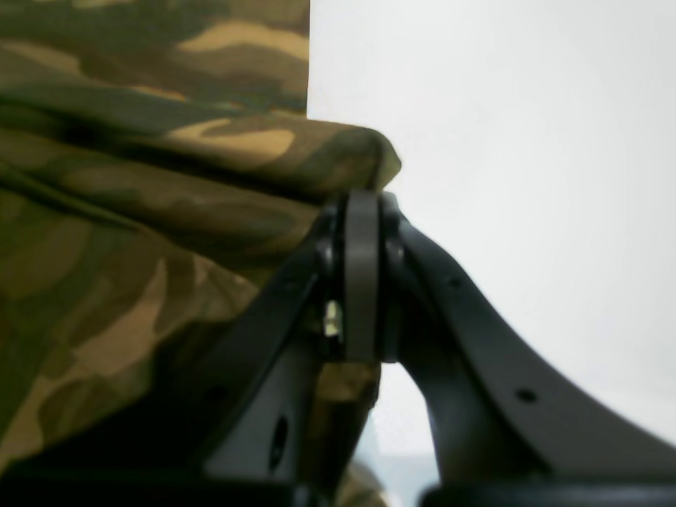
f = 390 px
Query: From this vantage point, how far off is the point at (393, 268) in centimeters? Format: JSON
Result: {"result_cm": 9.1}
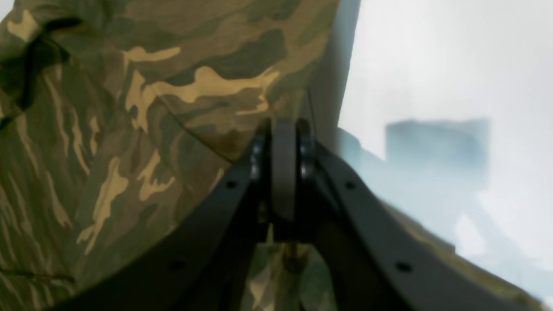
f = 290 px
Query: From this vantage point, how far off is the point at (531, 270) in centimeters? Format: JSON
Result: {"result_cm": 12.1}
